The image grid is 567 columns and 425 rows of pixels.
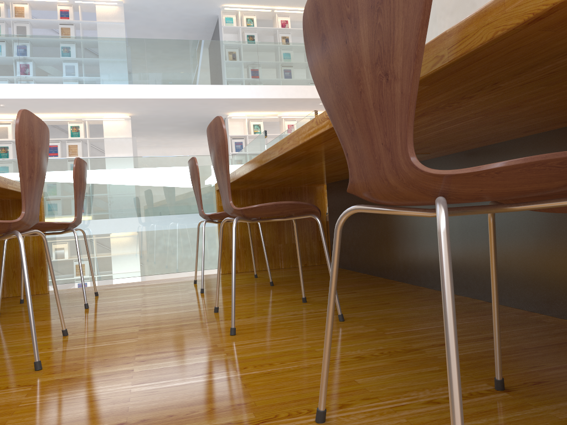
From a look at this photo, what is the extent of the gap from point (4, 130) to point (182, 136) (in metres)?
3.83

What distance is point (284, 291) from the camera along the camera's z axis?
2.34 metres

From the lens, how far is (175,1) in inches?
348

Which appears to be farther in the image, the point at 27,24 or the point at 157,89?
the point at 27,24

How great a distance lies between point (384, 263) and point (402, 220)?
31 centimetres

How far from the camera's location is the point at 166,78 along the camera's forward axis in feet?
25.7

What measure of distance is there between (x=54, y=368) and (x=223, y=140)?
31.6 inches

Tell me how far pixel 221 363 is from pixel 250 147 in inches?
190

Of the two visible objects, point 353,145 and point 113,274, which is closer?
point 353,145

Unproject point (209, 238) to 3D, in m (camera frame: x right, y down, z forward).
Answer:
(-0.50, 0.17, 3.29)

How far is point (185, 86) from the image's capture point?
782 cm

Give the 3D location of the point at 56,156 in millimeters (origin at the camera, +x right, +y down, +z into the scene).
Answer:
(-3885, -960, 8392)

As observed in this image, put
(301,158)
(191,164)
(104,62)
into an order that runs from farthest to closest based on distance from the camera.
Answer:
(104,62), (191,164), (301,158)

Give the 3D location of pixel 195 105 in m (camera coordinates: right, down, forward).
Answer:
(-1.50, -1.81, 8.31)

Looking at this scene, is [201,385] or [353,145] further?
[201,385]

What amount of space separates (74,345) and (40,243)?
1524 millimetres

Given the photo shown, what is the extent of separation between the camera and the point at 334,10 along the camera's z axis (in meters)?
0.66

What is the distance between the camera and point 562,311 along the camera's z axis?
56.9 inches

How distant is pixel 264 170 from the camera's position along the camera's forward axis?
208 centimetres

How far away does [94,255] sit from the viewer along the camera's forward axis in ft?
9.99

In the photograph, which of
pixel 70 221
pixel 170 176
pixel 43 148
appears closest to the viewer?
pixel 43 148

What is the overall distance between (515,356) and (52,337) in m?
1.41

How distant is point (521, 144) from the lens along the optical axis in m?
1.56
